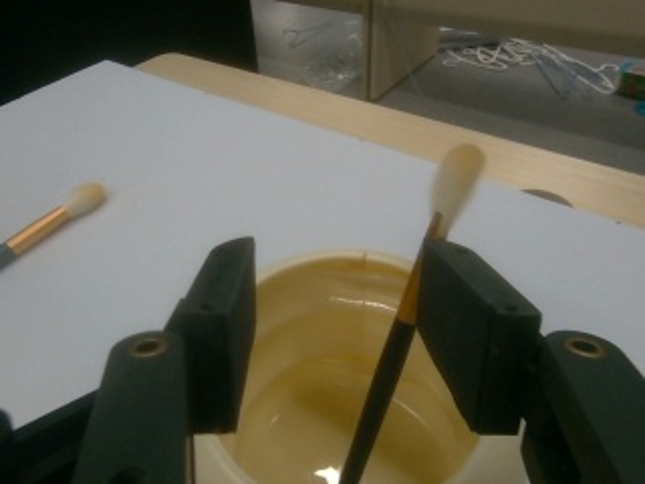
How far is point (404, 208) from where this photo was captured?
0.324 m

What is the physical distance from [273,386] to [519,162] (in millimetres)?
316

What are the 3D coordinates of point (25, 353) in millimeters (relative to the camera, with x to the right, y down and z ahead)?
(-173, 65, 244)

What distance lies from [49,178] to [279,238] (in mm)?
226

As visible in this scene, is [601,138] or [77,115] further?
[601,138]

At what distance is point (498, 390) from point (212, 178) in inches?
12.60

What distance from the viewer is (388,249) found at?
0.969 ft

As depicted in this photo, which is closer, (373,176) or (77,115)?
(373,176)

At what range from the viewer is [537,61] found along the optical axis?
6.978 feet

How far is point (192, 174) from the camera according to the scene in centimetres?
36.4

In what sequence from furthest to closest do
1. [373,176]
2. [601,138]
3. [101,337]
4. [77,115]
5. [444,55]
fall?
[444,55] > [601,138] > [77,115] > [373,176] > [101,337]

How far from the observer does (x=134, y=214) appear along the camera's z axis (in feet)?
1.081

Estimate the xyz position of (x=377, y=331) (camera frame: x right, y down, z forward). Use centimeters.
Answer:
(2.1, 3.5, 17.3)

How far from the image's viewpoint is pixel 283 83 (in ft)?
1.749

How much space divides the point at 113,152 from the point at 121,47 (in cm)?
78.5

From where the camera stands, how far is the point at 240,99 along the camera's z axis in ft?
1.653

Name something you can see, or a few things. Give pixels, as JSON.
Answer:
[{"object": "brush", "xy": [416, 303]}]

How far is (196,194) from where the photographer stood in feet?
1.130
